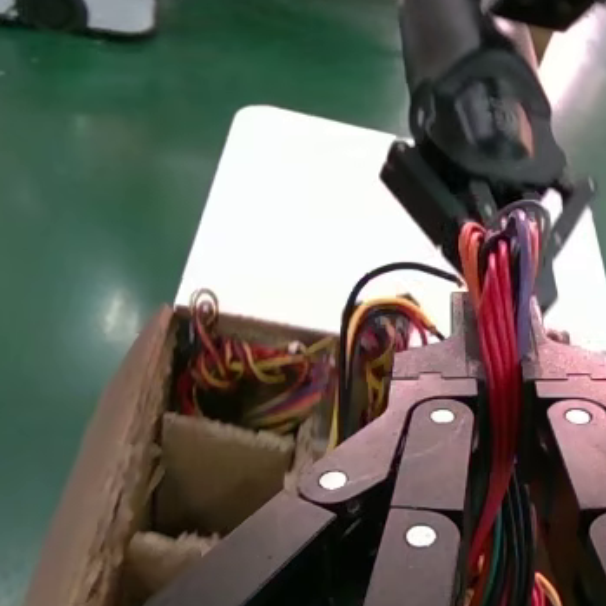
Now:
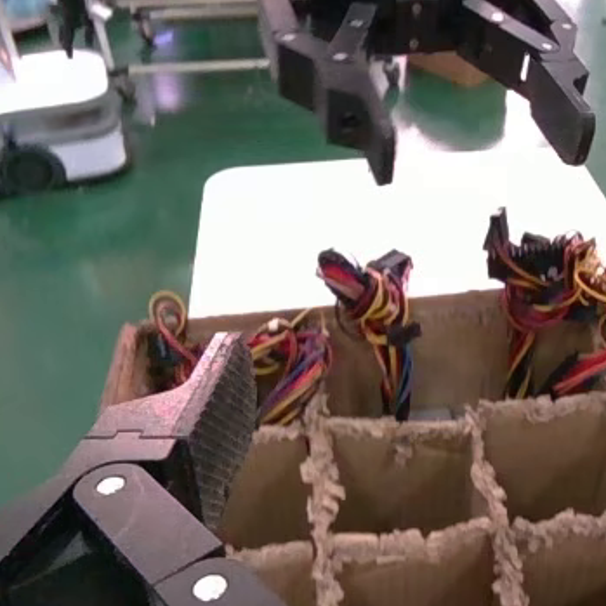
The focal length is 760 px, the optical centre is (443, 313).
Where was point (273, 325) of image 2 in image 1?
[293, 347]
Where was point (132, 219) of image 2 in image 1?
[142, 88]
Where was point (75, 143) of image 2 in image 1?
out of view
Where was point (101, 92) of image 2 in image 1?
out of view
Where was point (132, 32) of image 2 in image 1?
out of view
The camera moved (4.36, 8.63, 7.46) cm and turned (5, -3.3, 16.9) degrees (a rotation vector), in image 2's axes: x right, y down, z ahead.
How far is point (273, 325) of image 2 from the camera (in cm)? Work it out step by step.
In image 1: (293, 347)
Lens distortion: small
Without the rotation = (293, 347) rotated by (-5, 3.3, -16.9) degrees = (362, 448)
Disparity in y = 448 − 325 = 123 px
Pixels from centre = 448 − 313 = 135 px
Depth = (focal length × move down − pixels from centre × move ahead) ÷ disparity = (760 × 8.63 − 135 × 7.46) ÷ 123 = (6558.8 − 1007.1) ÷ 123 = 5551.7 ÷ 123 = 45.1 cm
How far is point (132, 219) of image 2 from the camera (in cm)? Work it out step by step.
In image 1: (142, 88)
Lens distortion: small
Without the rotation = (142, 88) rotated by (-5, 3.3, -16.9) degrees = (155, 248)
Disparity in y = 248 − 219 = 29 px
Pixels from centre = 248 − 313 = -65 px
Depth = (focal length × move down − pixels from centre × move ahead) ÷ disparity = (760 × 8.63 − (-65) × 7.46) ÷ 29 = (6558.8 − (-484.9)) ÷ 29 = 7043.7 ÷ 29 = 242.9 cm
